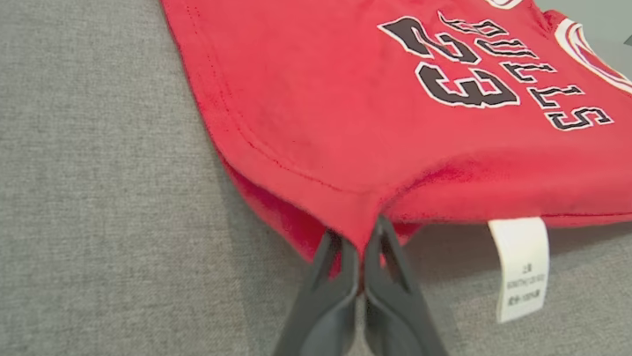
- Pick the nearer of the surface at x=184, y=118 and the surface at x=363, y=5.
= surface at x=184, y=118
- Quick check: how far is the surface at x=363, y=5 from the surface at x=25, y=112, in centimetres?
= 19.5
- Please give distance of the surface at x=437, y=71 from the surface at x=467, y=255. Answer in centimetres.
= 10.6
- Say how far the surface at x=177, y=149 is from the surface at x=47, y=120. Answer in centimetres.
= 4.9
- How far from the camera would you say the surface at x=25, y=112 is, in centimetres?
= 16.9
